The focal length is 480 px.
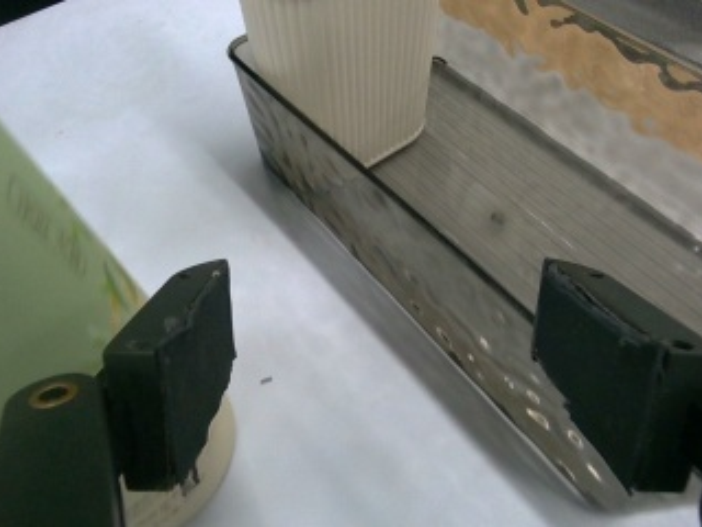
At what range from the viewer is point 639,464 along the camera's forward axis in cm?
7.1

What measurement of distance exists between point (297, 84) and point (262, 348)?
0.124m

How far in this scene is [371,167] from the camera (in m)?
0.286

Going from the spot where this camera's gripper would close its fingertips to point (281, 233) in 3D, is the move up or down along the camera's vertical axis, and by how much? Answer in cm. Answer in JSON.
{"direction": "up", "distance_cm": 2.3}

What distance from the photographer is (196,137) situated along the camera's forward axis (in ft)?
1.010

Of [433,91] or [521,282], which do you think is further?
[433,91]

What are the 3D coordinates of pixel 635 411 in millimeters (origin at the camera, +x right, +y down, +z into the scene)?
(42, 22, 72)

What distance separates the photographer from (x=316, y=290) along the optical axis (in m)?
0.247

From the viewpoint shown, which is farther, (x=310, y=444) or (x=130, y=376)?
(x=310, y=444)

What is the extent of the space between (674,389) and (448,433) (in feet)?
0.498

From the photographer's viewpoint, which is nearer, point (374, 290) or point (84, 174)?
point (374, 290)

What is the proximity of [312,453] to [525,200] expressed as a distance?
0.581 feet

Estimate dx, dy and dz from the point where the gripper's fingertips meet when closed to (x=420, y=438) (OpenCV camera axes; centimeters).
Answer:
(2.3, 6.9, 9.5)

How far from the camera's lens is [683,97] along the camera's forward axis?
22.1cm

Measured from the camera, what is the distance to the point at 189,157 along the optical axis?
0.299 m

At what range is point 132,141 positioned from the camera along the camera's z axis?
30.7 centimetres

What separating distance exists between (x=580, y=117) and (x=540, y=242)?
0.080 meters

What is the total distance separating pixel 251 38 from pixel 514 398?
0.189 meters

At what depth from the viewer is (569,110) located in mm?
277

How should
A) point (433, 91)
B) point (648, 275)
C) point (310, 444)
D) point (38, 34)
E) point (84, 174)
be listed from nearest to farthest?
point (310, 444), point (648, 275), point (84, 174), point (433, 91), point (38, 34)

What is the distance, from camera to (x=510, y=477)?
7.81 inches

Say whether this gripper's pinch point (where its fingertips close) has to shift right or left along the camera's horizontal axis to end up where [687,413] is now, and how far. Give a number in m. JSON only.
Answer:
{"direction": "right", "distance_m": 0.041}

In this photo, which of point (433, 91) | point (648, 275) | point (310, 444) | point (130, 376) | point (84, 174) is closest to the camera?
point (130, 376)

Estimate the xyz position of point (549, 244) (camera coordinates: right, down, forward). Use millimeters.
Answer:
(106, -10, 255)

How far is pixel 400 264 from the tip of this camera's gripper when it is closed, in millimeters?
98

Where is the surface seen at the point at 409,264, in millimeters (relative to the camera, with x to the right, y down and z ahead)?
(24, 0, 200)

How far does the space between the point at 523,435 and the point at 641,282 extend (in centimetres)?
10.4
